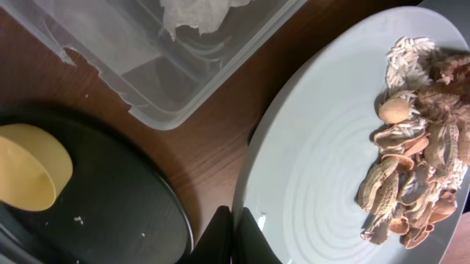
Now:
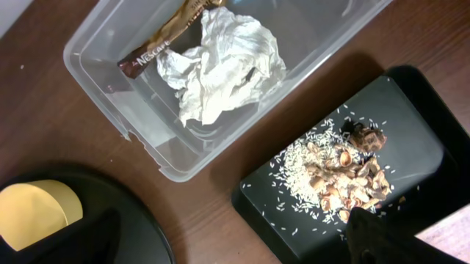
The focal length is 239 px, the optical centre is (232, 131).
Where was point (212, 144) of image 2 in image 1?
[219, 64]
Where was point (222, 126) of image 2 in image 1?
[233, 36]
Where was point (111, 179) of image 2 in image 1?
[93, 119]
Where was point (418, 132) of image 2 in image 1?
out of view
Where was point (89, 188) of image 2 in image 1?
[69, 132]
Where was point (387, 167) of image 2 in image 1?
out of view
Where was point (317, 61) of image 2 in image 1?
out of view
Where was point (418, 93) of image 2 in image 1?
out of view
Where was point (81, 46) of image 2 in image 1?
out of view
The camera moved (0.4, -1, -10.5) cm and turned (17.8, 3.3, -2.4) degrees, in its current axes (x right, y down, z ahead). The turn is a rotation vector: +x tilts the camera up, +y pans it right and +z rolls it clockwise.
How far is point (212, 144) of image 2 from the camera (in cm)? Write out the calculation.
In image 1: (219, 64)
Lens distortion: small
With the camera's turn undone = (219, 64) rotated by (-17.8, -3.3, 2.4) degrees = (207, 139)
Disparity in x = 207 − 212 = -5 px, too small to triangulate
Estimated depth ≈ 33.9 cm
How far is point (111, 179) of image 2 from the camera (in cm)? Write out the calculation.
In image 1: (93, 119)
Lens distortion: small
With the camera's turn undone = (93, 119) rotated by (-17.8, -3.3, 2.4) degrees = (68, 189)
Disparity in x = 68 − 111 = -43 px
Pixels from centre = 68 − 232 = -164 px
Depth = (focal length × move right − pixels from centre × move ahead) / disparity = (239 × 0.4 − (-164) × (-10.5)) / (-43) = (95.6 − 1722) / (-43) = -1626.4 / (-43) = 37.8 cm
